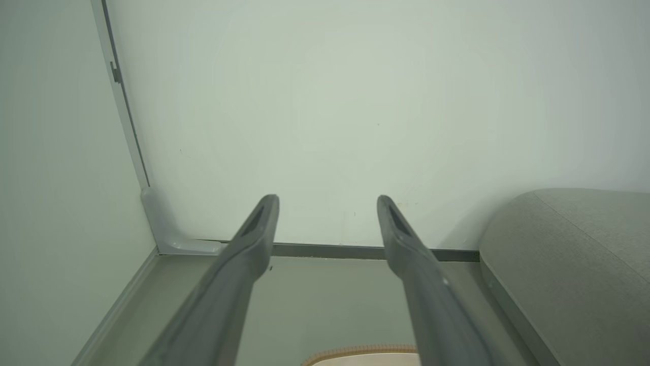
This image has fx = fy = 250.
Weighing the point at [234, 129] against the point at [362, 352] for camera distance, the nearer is the point at [362, 352].
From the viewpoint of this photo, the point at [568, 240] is 466 mm away.
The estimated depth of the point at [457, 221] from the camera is 715 mm.
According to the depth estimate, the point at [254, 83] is 495 mm from the camera.
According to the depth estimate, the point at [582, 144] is 588 mm from the camera.
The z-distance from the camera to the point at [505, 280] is 588 mm.
